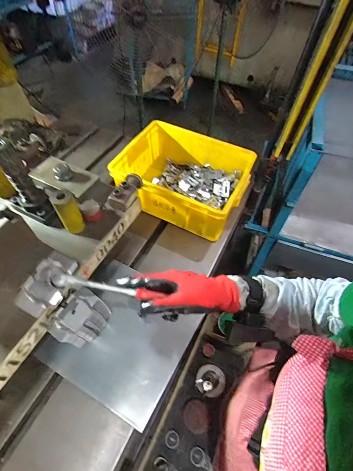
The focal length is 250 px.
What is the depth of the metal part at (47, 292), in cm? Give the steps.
Edge pixels: (61, 254), (30, 315)
True size ≈ 10.1 cm
Apparent size = √((61 - 30)² + (315 - 254)²) = 68 px
Distance from the camera = focal length × true size / apparent size = 250 × 10.1 / 68 = 37.1 cm
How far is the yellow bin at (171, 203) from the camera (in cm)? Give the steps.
Edge pixels: (123, 148), (241, 200)
True size ≈ 37.8 cm
Apparent size = √((241 - 123)² + (200 - 148)²) = 129 px
Distance from the camera = focal length × true size / apparent size = 250 × 37.8 / 129 = 73.3 cm
